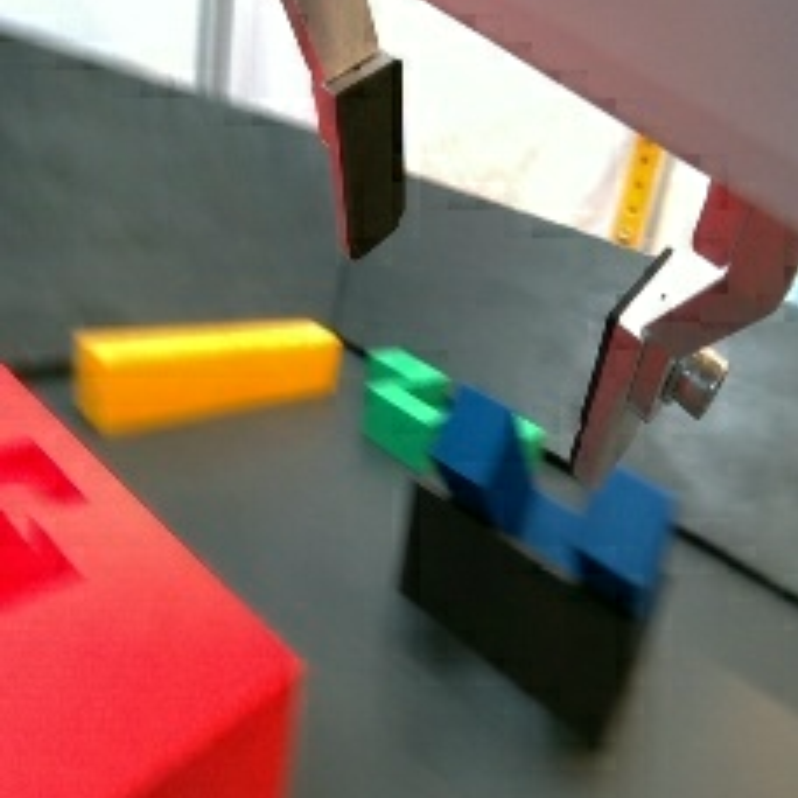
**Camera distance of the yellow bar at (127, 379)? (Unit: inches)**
13.3 in

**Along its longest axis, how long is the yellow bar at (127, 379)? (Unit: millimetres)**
199 mm

